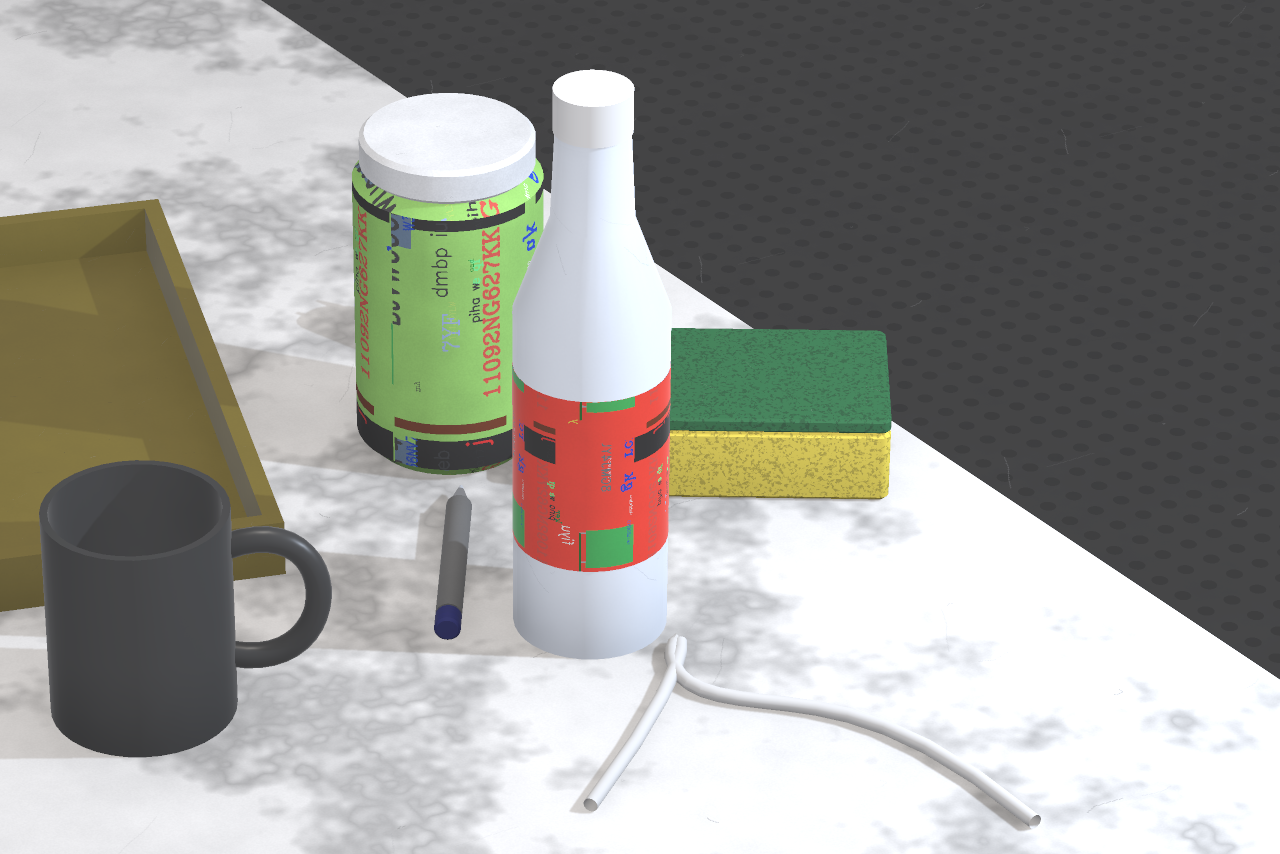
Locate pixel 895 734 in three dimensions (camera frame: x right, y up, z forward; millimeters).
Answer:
(96, -115, 1890)

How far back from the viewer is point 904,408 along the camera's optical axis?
3289 millimetres

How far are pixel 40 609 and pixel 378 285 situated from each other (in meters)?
0.188

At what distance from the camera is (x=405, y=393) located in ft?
6.666

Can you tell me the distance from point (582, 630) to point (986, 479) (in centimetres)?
130.6

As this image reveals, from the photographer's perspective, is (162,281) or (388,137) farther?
(162,281)

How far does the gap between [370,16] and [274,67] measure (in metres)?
1.415

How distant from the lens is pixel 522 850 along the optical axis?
1.830 meters

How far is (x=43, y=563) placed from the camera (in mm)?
1864

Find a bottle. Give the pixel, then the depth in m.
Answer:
(591, 396), 1.878 m

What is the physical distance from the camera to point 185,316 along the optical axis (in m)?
2.117

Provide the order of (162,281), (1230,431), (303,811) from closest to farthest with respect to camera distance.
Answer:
1. (303,811)
2. (162,281)
3. (1230,431)

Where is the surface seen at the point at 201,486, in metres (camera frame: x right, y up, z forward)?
(-0.164, -0.022, 1.886)

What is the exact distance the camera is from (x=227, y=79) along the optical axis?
2.356 meters

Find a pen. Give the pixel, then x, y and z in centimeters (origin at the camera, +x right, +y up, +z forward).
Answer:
[453,566], at (-7.3, -5.5, 197.5)

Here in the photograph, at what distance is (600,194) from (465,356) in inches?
7.33

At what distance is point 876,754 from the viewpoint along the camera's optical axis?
1.885 metres

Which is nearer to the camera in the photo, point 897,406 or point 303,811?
point 303,811

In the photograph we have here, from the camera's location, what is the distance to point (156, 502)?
1.900m
